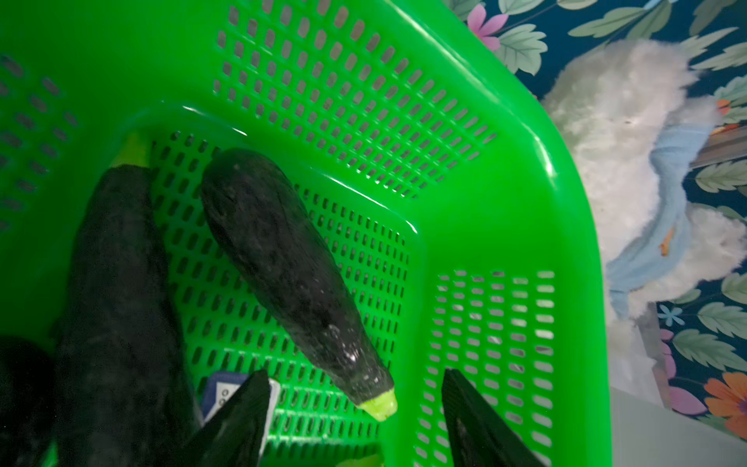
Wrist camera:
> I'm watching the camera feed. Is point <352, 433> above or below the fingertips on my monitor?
Below
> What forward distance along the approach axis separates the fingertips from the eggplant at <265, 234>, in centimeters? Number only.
3.4
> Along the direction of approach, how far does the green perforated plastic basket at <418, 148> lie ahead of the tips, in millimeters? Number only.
86
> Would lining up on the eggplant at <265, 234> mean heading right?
No
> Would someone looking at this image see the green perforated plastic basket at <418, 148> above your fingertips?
Yes
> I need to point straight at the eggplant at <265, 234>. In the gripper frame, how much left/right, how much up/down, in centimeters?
left 3.9; up 3.9
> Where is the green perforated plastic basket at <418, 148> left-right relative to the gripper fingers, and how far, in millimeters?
right 32
